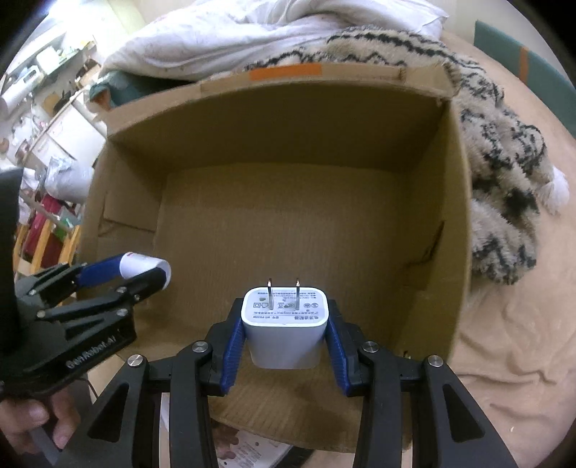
How far into the scene is the spot at pixel column 244, row 204, counting from the camera? A rough figure will do. 21 centimeters.
Give a pixel on the white wall charger, and its distance along the optical axis in centimeters. column 285, row 324, 10 centimeters
